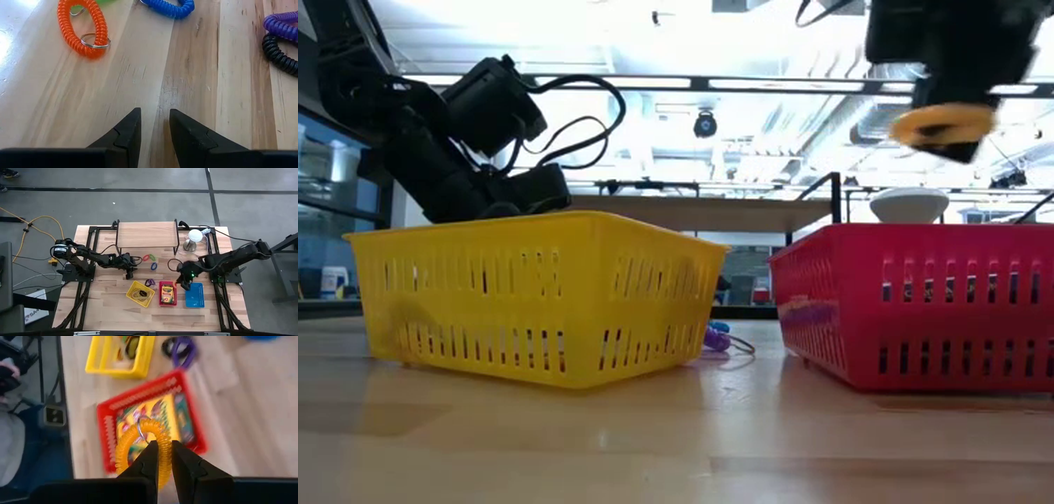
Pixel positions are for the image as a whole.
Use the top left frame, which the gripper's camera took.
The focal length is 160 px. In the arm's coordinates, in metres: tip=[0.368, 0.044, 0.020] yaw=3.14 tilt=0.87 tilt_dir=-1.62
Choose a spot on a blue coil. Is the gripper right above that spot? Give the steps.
Blue coil: at (172, 7)
Spot straight below the gripper: (154, 121)
Offset right in the image ≈ 0.019 m
Offset up in the image ≈ 0.102 m
Image right, in the arm's axes = (cos(yaw), sin(yaw)) = (cos(3.14), sin(3.14)) = (-1.000, 0.002)
Image up, in the arm's axes = (-sin(yaw), cos(yaw)) = (-0.002, -1.000)
Move = offset right * image right + offset up * image up = 0.019 * (-1.000, 0.002) + 0.102 * (-0.002, -1.000) = (-0.019, -0.102) m
Target = tip + move = (0.368, 0.044) + (-0.019, -0.102) = (0.349, -0.058) m
Distance to move = sqrt((-0.019)^2 + (-0.102)^2) = 0.104 m
Lined up (within 0.02 m)? 0.104 >= 0.02, so no
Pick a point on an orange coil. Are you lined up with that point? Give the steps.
Orange coil: at (83, 24)
Spot straight below the gripper: (154, 121)
Offset right in the image ≈ -0.064 m
Offset up in the image ≈ 0.089 m
Image right, in the arm's axes = (cos(yaw), sin(yaw)) = (cos(3.14), sin(3.14)) = (-1.000, 0.002)
Image up, in the arm's axes = (-sin(yaw), cos(yaw)) = (-0.002, -1.000)
Move = offset right * image right + offset up * image up = -0.064 * (-1.000, 0.002) + 0.089 * (-0.002, -1.000) = (0.064, -0.089) m
Target = tip + move = (0.368, 0.044) + (0.064, -0.089) = (0.432, -0.045) m
Distance to move = sqrt(0.064^2 + (-0.089)^2) = 0.110 m
Lined up (within 0.02 m)? 0.110 >= 0.02, so no
